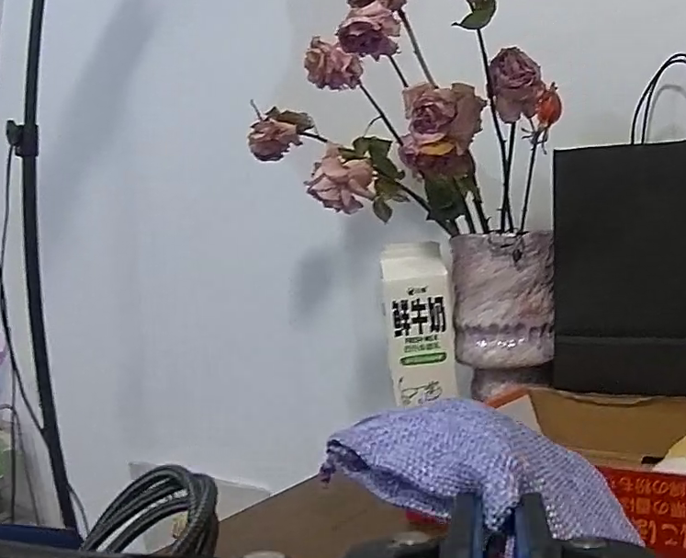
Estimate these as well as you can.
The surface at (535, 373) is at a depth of 71.8 cm.
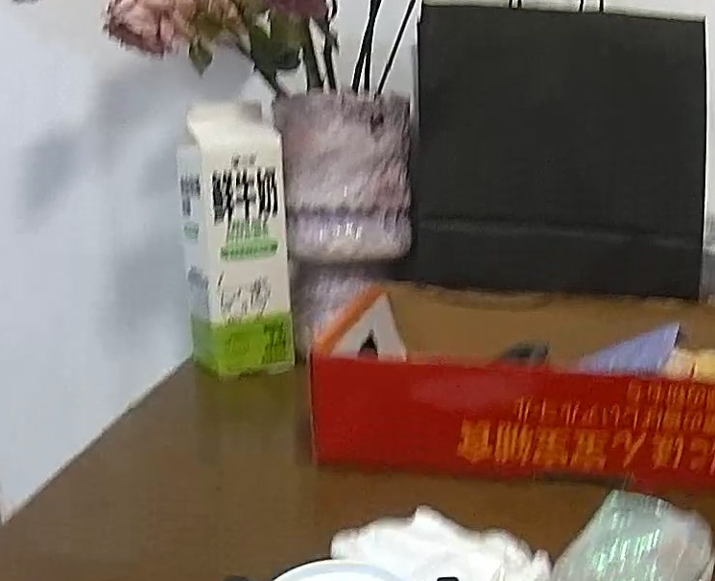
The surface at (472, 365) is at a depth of 38.7 cm.
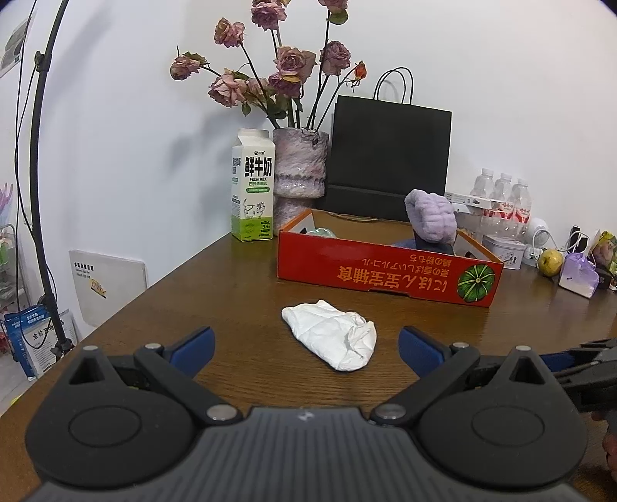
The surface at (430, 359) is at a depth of 10.0 cm.
